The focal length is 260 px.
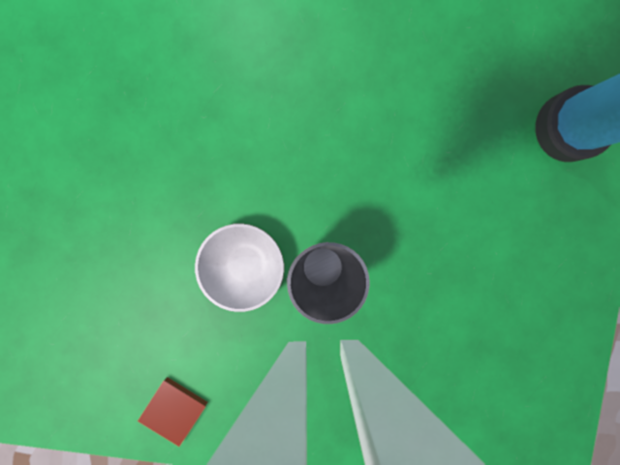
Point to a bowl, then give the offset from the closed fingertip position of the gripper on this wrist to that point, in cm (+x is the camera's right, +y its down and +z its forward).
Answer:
(238,267), offset (-9.7, 0.0, 23.4)

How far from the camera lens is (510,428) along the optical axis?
0.35 m

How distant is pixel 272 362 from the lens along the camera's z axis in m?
0.34

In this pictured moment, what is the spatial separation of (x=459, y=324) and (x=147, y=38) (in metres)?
0.54

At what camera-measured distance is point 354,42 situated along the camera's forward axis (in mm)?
331

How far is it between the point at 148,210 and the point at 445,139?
0.39 metres

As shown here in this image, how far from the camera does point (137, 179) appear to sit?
0.34 metres

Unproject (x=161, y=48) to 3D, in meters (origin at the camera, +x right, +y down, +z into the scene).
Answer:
(-0.187, -0.231, 0.329)

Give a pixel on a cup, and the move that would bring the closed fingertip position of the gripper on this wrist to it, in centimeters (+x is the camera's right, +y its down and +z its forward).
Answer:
(327, 283), offset (1.8, 2.0, 23.5)

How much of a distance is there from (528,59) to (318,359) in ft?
1.55

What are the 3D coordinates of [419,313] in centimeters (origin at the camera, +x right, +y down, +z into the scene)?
(14.5, 10.6, 34.4)

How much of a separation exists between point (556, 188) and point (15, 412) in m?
0.77

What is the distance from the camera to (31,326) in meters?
0.34

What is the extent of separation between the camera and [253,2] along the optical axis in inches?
12.91

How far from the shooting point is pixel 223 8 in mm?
328

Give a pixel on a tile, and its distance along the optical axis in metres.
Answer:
[172,411], 0.337 metres

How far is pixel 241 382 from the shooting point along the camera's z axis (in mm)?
345
